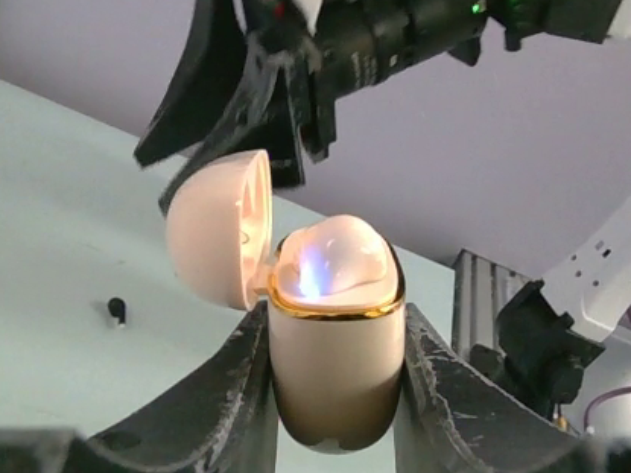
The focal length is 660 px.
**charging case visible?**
yes

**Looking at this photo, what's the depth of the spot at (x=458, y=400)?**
roughly 3.5 inches

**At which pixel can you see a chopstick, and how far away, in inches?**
chopstick not visible

